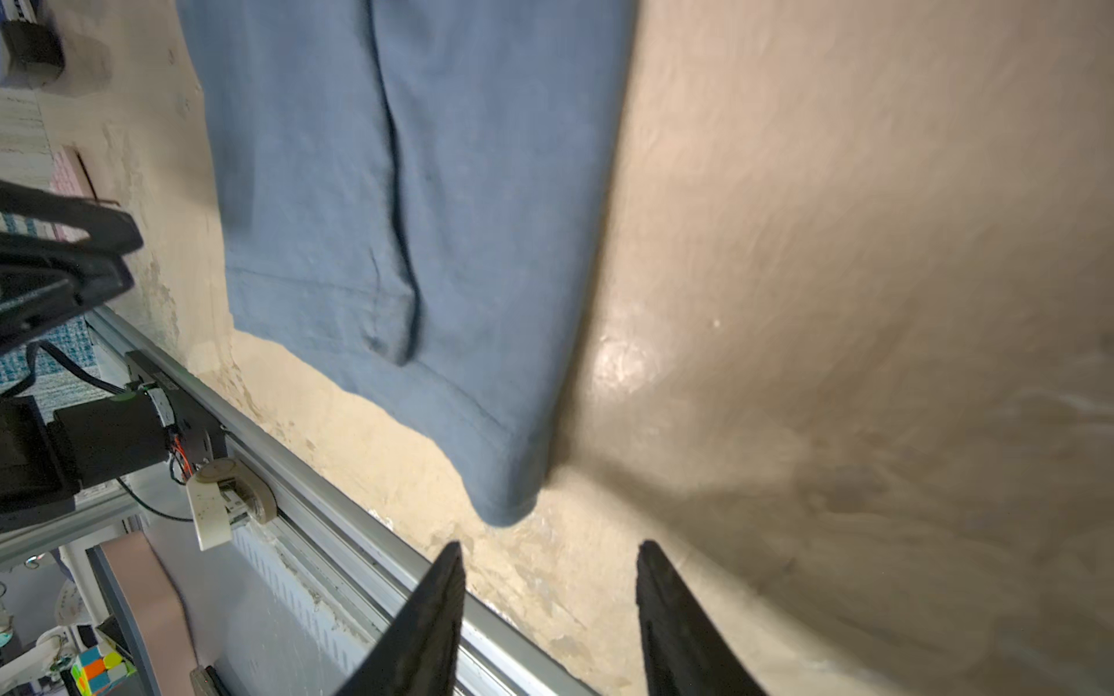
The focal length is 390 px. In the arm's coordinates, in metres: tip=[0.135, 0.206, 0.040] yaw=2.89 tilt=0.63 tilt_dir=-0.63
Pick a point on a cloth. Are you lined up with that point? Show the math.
Cloth: at (412, 126)
Where the gripper would land, going straight down: (597, 504)
Offset right in the picture ≈ -0.054 m
Offset up in the picture ≈ 0.100 m
Picture right, in the arm's axes = (cos(yaw), sin(yaw)) = (cos(2.89), sin(2.89)) = (-0.969, 0.249)
Picture up, in the arm's axes = (-sin(yaw), cos(yaw)) = (-0.249, -0.969)
Move = offset right · picture right + offset up · picture up = -0.054 · (-0.969, 0.249) + 0.100 · (-0.249, -0.969) = (0.027, -0.110) m
New position = tip + move = (0.135, 0.206) + (0.027, -0.110) = (0.162, 0.096) m
Length of the move = √(0.027² + (-0.110)²) = 0.113 m
Lined up (within 0.02 m)? 0.113 ≥ 0.02, so no
